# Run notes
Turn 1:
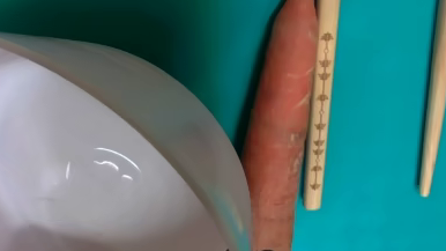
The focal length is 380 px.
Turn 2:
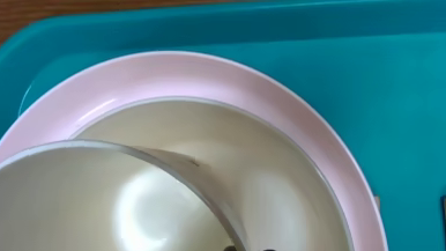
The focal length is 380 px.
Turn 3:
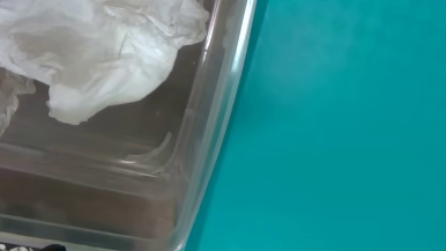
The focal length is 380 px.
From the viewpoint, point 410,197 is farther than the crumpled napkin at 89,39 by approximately 6.6 cm.
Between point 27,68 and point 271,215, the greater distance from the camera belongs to point 271,215.
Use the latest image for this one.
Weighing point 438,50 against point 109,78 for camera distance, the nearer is point 109,78.
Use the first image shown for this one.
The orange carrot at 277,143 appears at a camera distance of 12.4 cm.
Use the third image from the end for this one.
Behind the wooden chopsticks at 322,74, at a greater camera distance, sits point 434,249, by 4.8 cm.
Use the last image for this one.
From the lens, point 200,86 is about 28.0 cm away.
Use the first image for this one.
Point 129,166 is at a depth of 13.3 cm.
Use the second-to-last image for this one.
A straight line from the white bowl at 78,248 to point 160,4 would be 12.3 cm long.
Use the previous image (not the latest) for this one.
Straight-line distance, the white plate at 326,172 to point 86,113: 11.2 cm.
